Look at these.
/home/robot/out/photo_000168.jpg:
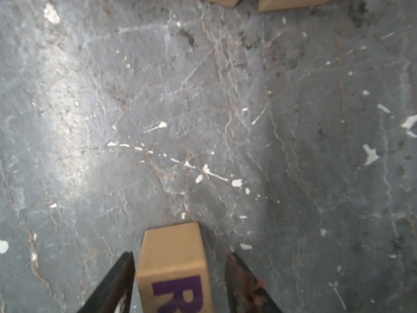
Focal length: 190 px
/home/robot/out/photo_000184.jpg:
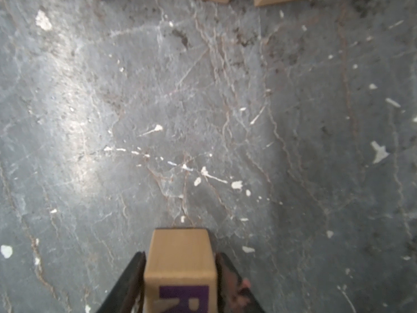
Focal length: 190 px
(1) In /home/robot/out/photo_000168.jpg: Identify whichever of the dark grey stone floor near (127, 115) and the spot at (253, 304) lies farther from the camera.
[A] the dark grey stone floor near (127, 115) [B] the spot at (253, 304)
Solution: A
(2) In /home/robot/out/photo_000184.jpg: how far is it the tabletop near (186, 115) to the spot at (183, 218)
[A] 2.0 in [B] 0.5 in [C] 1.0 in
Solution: A
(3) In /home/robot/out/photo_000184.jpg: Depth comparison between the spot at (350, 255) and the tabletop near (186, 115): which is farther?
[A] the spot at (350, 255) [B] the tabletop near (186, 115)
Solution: A
